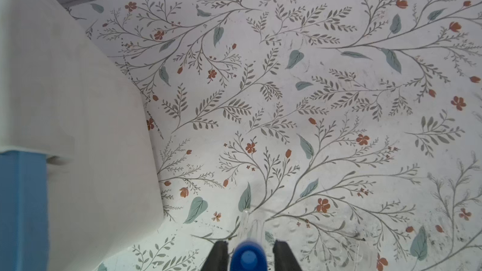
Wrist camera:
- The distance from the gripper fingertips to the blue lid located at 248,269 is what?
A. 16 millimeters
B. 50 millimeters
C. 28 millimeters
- A
